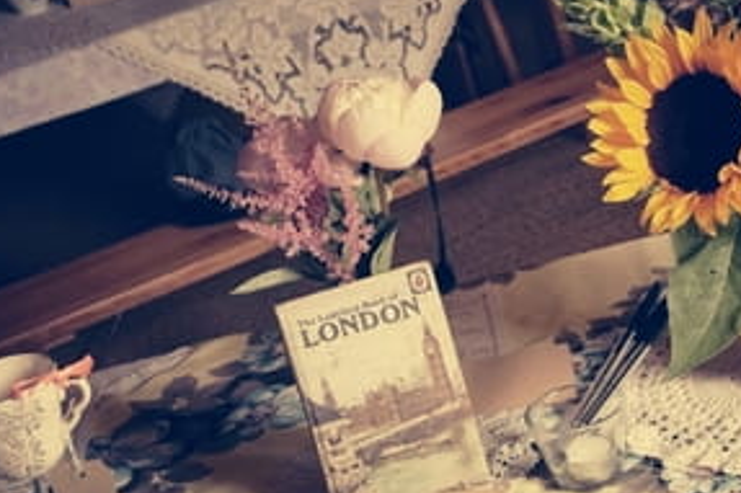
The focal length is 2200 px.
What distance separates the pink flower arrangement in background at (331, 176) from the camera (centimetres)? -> 143.1 centimetres or so.
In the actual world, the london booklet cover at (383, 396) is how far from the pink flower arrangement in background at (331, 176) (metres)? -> Straight line: 0.155 metres.
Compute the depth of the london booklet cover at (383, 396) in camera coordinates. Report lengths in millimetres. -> 1477 millimetres from the camera.
